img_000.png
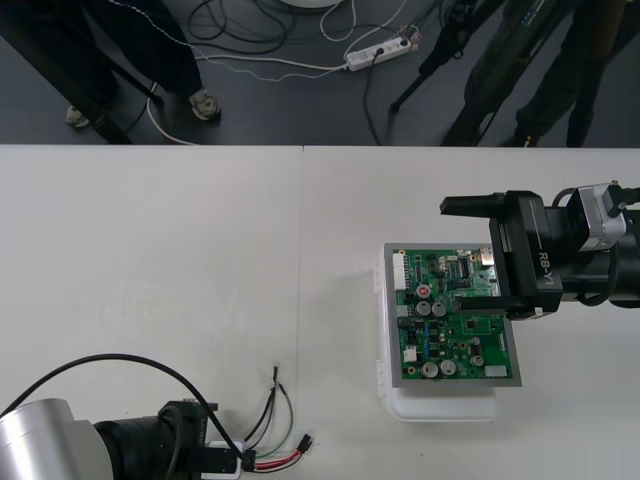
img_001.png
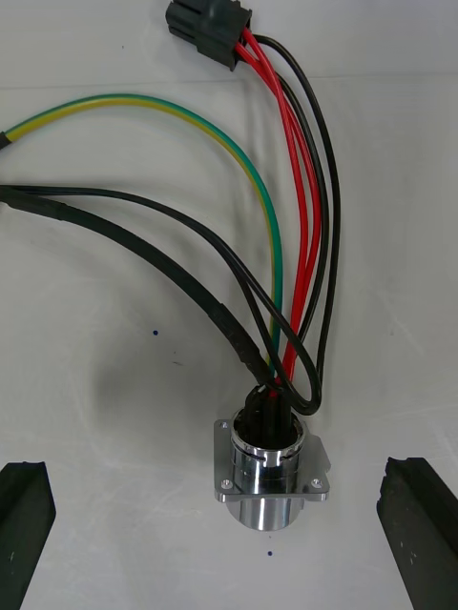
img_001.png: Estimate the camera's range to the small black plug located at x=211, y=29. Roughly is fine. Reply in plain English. Roughly 5 in.
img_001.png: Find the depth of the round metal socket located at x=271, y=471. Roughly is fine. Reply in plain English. The round metal socket located at x=271, y=471 sits about 4 in away.
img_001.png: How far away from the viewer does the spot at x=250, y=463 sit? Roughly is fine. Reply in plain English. Roughly 4 in from the viewpoint.
